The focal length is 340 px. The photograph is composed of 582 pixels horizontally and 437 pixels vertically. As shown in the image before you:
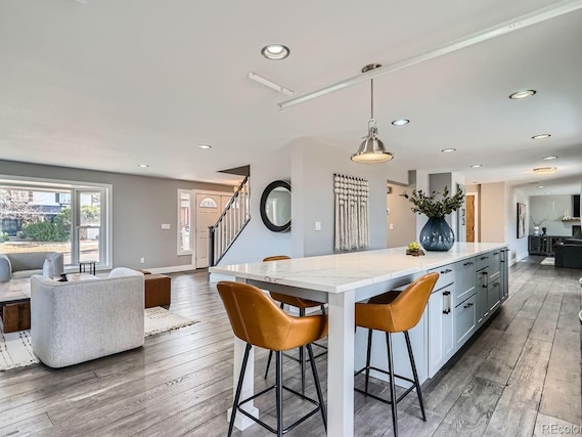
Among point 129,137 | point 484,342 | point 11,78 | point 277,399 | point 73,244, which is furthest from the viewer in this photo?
point 73,244

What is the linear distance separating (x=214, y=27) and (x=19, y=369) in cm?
299

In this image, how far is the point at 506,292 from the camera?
4.72 meters

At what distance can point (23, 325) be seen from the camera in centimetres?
355

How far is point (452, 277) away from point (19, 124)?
14.9ft

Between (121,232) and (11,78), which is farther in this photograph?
(121,232)

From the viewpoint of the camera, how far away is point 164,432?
1.88 metres

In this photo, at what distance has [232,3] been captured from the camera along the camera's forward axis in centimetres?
163

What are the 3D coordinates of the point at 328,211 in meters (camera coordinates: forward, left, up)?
(4.60, -0.51, 0.10)

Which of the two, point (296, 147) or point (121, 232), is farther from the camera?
point (121, 232)

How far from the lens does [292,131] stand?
386 cm

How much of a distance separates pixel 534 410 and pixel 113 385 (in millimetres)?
2843

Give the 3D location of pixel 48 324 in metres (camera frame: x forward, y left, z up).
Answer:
(2.61, 1.93, -0.85)

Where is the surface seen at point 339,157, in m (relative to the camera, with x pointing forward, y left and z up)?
(4.80, -0.68, 0.87)

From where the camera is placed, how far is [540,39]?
2014mm

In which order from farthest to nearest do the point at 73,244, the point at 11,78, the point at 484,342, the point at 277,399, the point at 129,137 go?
the point at 73,244
the point at 129,137
the point at 484,342
the point at 11,78
the point at 277,399

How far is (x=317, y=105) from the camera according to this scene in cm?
307

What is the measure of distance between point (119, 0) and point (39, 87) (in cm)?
151

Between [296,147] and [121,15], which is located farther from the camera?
[296,147]

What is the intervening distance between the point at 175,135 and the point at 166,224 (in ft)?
13.7

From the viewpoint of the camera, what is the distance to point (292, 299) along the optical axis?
2.57m

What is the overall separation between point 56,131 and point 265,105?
2.58 meters

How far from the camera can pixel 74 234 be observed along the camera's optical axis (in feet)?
21.1
